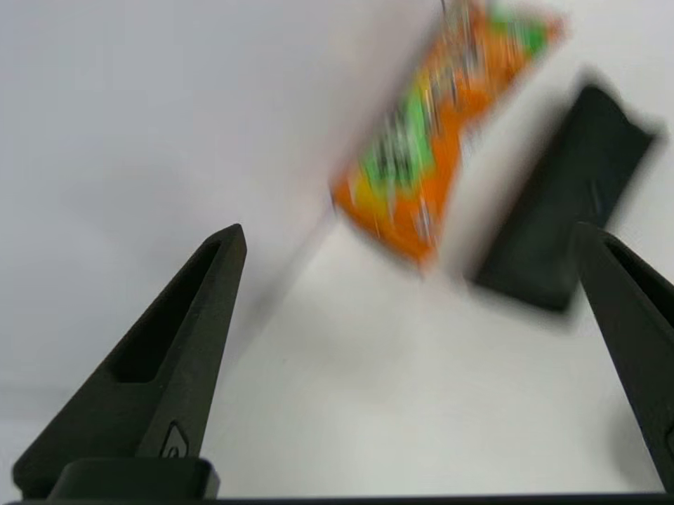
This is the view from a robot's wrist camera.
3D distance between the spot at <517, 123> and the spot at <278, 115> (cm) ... 19.3
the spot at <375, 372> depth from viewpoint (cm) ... 33.5
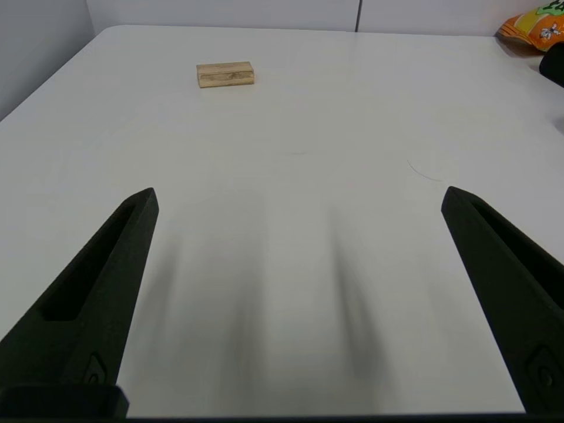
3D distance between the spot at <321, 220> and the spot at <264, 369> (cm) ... 11.2
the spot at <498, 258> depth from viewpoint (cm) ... 9.3
